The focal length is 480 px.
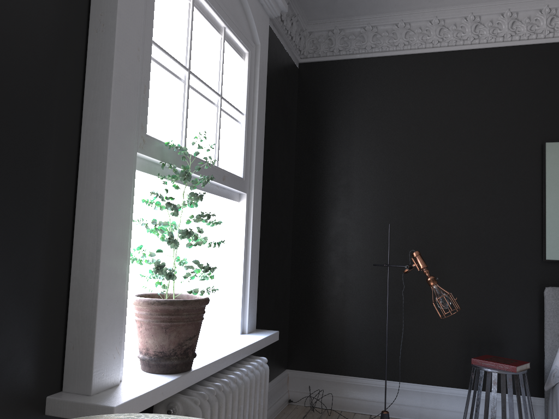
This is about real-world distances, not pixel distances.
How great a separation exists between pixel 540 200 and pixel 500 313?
1082mm

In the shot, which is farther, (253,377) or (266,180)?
(266,180)

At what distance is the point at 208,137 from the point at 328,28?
2734mm

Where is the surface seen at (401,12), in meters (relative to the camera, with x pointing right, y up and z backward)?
(1.20, 2.03, -4.75)

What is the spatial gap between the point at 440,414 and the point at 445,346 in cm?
62

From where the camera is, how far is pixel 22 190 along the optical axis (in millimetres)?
1674

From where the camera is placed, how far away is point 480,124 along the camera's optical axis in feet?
15.0

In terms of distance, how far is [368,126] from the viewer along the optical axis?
4.87 m

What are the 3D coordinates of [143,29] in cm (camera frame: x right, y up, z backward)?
(-61, 85, -217)

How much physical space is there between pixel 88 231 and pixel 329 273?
3260 mm

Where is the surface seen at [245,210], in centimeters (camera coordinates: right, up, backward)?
(-24, 6, -343)

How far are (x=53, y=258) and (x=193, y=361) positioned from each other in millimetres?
961

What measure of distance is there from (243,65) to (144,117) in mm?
1412

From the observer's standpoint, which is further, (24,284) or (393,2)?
(393,2)

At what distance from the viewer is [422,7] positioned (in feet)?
15.3

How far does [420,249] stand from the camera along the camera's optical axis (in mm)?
4627

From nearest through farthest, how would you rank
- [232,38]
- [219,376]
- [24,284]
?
[24,284] → [219,376] → [232,38]

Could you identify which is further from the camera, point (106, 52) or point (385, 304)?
point (385, 304)

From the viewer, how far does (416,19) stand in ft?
15.5

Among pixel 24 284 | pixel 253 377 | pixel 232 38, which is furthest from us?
pixel 232 38

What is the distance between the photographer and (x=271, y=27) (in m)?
4.26

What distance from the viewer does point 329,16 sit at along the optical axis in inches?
193

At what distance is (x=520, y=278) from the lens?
4356 millimetres
